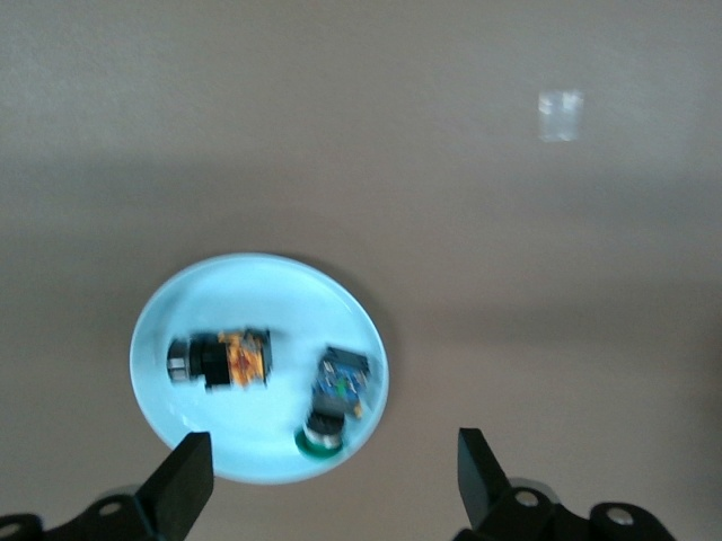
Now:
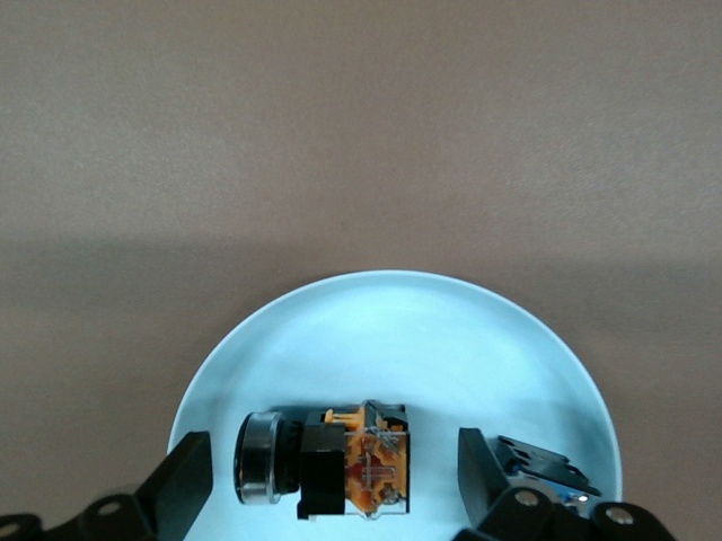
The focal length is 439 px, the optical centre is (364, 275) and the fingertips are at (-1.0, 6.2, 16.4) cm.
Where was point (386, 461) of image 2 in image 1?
[252, 361]
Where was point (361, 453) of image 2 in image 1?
[238, 357]
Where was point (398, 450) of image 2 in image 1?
[257, 356]
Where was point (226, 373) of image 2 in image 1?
[160, 313]
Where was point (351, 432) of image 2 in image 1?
[232, 346]
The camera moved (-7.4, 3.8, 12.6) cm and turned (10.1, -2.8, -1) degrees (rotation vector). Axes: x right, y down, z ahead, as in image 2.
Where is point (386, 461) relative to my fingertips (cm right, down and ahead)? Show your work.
In image 1: (252, 361)
Lens distortion: small
Without the rotation = (252, 361) rotated by (-10.1, 2.8, 1) degrees = (267, 442)
Disparity in x = 267 − 386 = -119 px
Pixels from centre = 267 − 364 = -97 px
Depth = (focal length × move right − pixels from centre × move ahead) ÷ disparity = (439 × (-7.4) − (-97) × 12.6) ÷ (-119) = (-3248.6 − (-1222.2)) ÷ (-119) = -2026.4 ÷ (-119) = 17.0 cm
Right of the camera = (x − centre x) × depth ÷ focal length = (386 − 364) × 17.0 ÷ 439 = 0.9 cm
Down from the camera = (y − centre y) × depth ÷ focal length = (461 − 275) × 17.0 ÷ 439 = 7.2 cm
Offset = (right, down, depth) − fingertips = (0.9, 7.2, 17.0) − (-1.0, 6.2, 16.4) = (1.9, 1.0, 0.6) cm
Would closing now pinch that exact spot? maybe
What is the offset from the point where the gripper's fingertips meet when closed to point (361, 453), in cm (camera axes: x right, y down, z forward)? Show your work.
In image 1: (238, 357)
Lens distortion: small
Without the rotation = (238, 357) rotated by (-10.1, 2.8, 1) degrees = (253, 437)
Disparity in x = 253 − 361 = -108 px
Pixels from centre = 253 − 364 = -111 px
Depth = (focal length × move right − pixels from centre × move ahead) ÷ disparity = (439 × (-7.4) − (-111) × 12.6) ÷ (-108) = (-3248.6 − (-1398.6)) ÷ (-108) = -1850 ÷ (-108) = 17.1 cm
Right of the camera = (x − centre x) × depth ÷ focal length = (361 − 364) × 17.1 ÷ 439 = -0.1 cm
Down from the camera = (y − centre y) × depth ÷ focal length = (453 − 275) × 17.1 ÷ 439 = 6.9 cm
Offset = (right, down, depth) − fingertips = (-0.1, 6.9, 17.1) − (-1.0, 6.2, 16.4) = (0.9, 0.7, 0.7) cm
Would closing now pinch that exact spot? maybe
